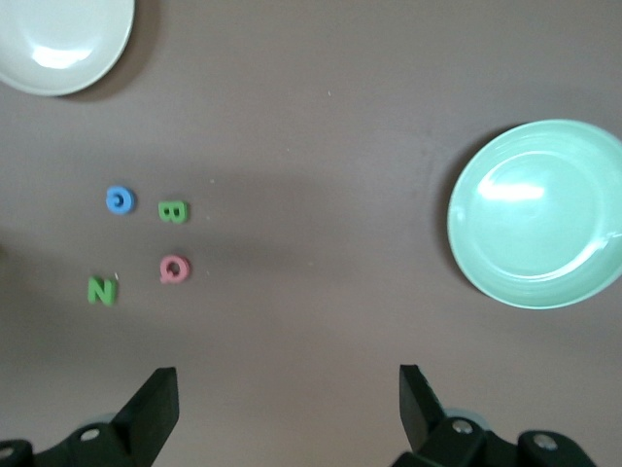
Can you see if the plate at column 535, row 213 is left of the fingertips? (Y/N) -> N.
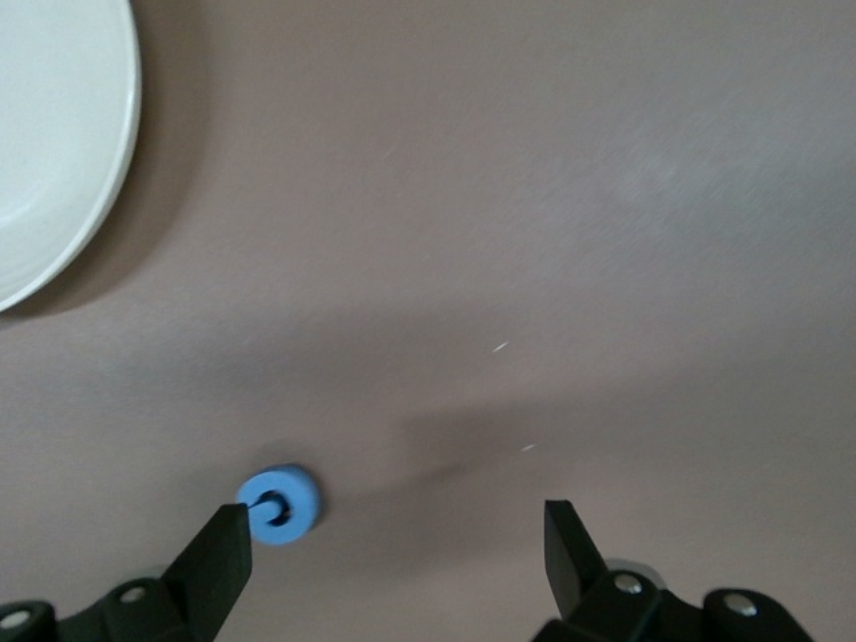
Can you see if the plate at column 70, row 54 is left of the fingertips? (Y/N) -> Y.
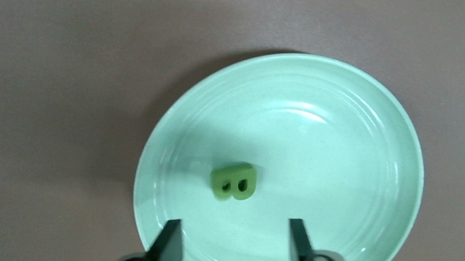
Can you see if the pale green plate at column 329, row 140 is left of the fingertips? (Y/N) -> N.
